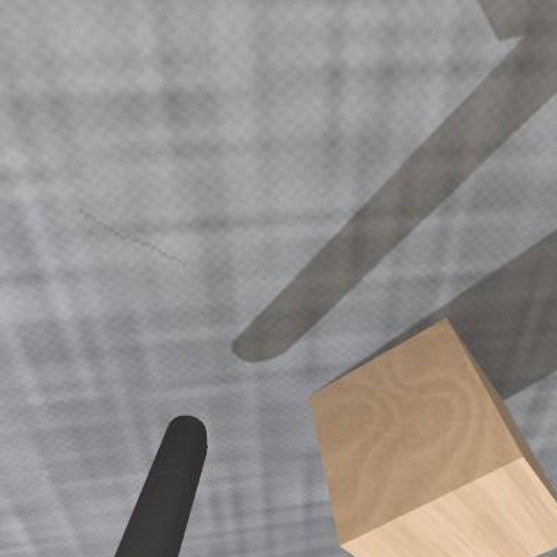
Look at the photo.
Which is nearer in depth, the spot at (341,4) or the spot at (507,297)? the spot at (341,4)
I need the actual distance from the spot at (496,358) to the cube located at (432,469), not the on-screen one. approx. 38mm
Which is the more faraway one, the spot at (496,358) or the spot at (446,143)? the spot at (496,358)
